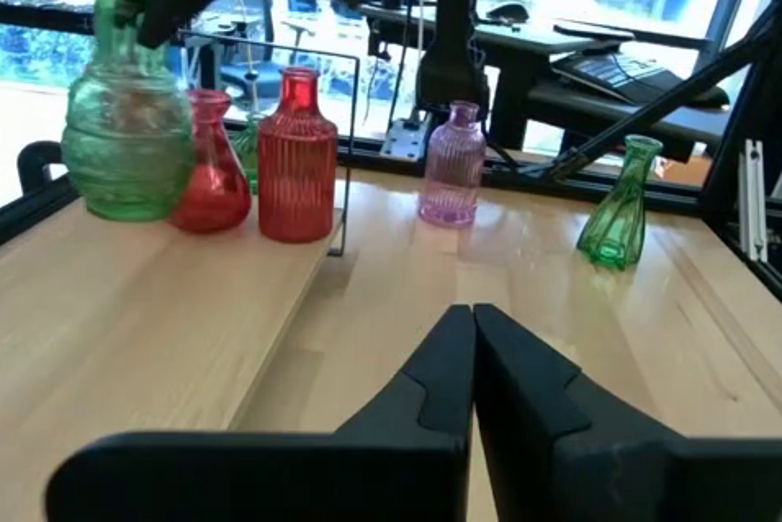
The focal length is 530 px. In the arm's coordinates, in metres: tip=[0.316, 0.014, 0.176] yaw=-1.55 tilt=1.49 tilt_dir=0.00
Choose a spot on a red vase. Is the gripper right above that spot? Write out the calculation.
Red vase: pixel (295, 130)
Where the gripper would land: below the picture
Offset right in the picture ≈ -0.093 m
Offset up in the picture ≈ 0.283 m
Picture right, in the arm's axes = (cos(yaw), sin(yaw)) = (cos(-1.55), sin(-1.55)) = (0.021, -1.000)
Picture up, in the arm's axes = (-sin(yaw), cos(yaw)) = (1.000, 0.021)
Move = offset right × picture right + offset up × picture up = -0.093 × (0.021, -1.000) + 0.283 × (1.000, 0.021) = (0.281, 0.099) m
Target = tip + move = (0.316, 0.014) + (0.281, 0.099) = (0.597, 0.113) m
Length of the move = √(0.281² + 0.099²) = 0.298 m
Lined up (within 0.02 m)? 0.298 ≥ 0.02, so no
